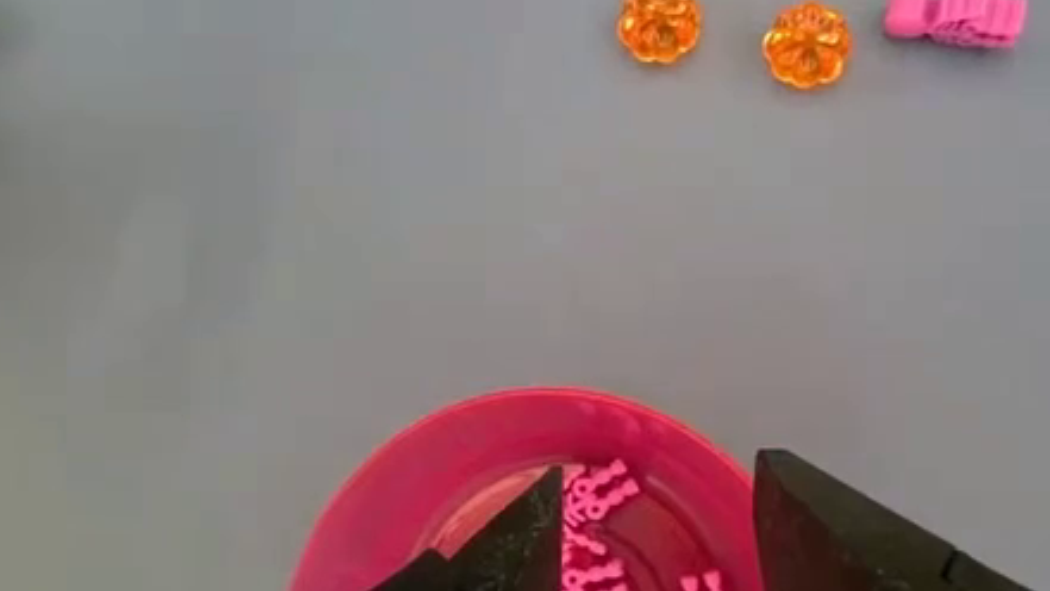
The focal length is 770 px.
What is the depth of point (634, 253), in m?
0.22
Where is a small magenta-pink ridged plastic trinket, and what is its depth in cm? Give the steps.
Location: (967, 17)
Edges: (887, 8), (1025, 17)
Apparent size = √((1025 − 887)² + (17 − 8)²) = 138 px
Physical size ≈ 3.5 cm
Depth = focal length × physical size / apparent size = 770 × 3.5 / 138 = 19.5 cm
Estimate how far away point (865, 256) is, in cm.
21.2
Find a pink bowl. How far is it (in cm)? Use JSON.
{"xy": [448, 470], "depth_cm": 19.4}
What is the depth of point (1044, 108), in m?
0.21
